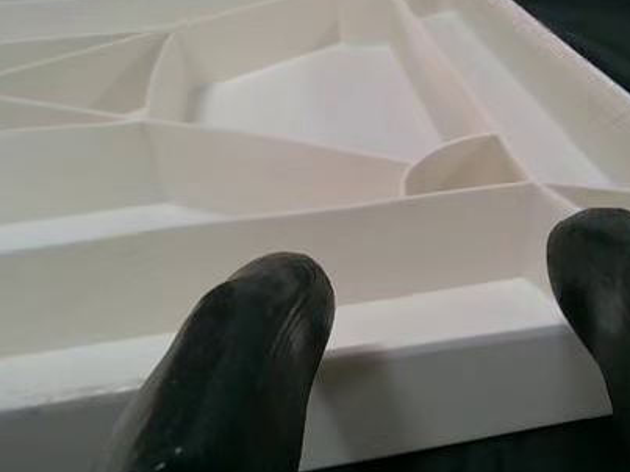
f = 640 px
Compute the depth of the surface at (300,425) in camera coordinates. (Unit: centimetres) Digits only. 8.3
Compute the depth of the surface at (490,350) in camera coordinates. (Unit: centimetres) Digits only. 11.8
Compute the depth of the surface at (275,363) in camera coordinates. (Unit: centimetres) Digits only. 7.2
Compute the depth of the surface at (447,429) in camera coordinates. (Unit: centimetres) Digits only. 13.0
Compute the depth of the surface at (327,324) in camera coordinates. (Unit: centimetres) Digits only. 9.4
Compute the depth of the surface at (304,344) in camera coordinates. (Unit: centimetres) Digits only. 8.2
